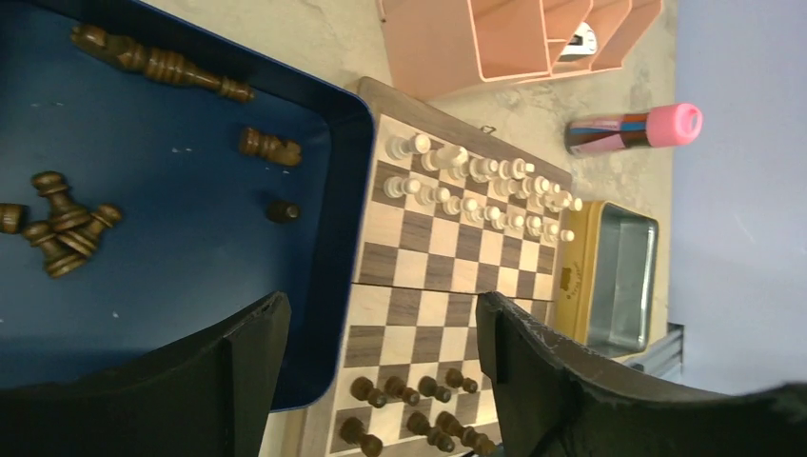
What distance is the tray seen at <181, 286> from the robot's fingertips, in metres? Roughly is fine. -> 0.15 meters
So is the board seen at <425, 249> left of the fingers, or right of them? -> right
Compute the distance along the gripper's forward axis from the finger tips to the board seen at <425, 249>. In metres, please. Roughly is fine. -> 0.13 meters
